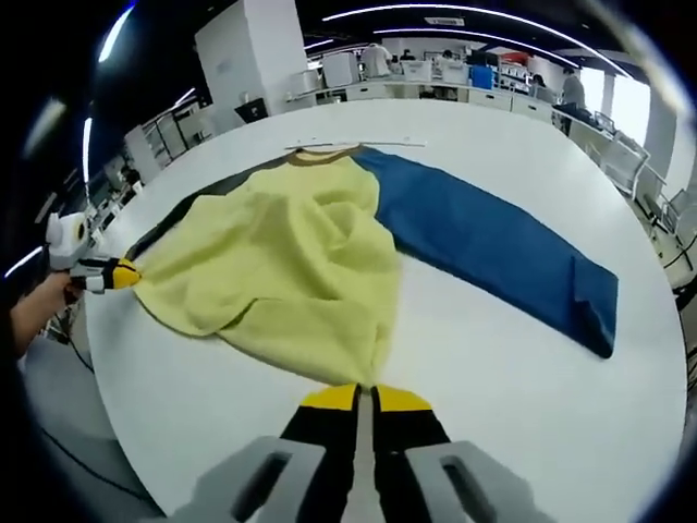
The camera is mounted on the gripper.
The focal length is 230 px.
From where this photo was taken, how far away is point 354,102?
734 mm.

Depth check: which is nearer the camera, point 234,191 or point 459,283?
Point 459,283.

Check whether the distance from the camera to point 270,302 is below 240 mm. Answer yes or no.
Yes.

